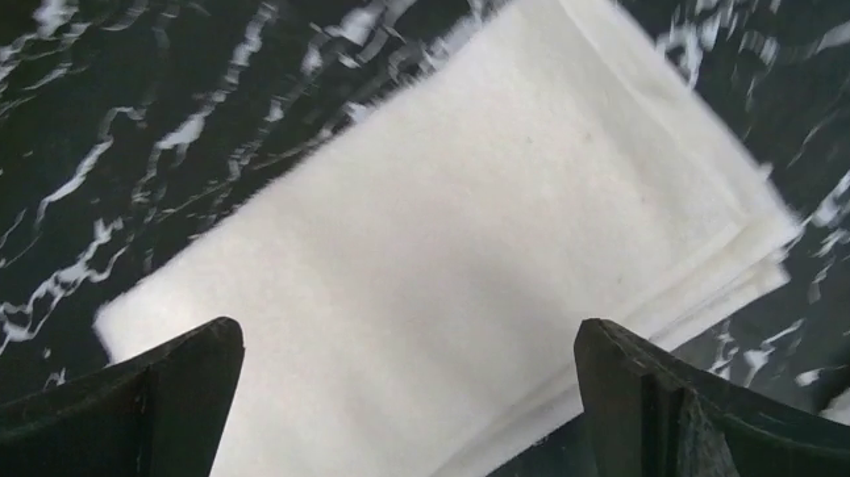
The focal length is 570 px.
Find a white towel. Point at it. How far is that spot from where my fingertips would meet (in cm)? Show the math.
Where the fingertips would meet: at (407, 329), depth ≈ 14.9 cm
White towel: at (541, 197), depth ≈ 26.0 cm
Ahead = object depth - fingertip depth = 26.0 - 14.9 = 11.1 cm
Right of the fingertips ≈ 5.5 cm
Down from the fingertips ≈ -4.7 cm
Total distance = √(ahead² + right² + down²) = √(11.1² + 5.5² + (-4.7)²) = 13.2 cm
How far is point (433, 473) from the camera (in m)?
0.250
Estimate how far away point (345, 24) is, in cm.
30.0
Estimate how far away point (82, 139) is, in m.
0.317
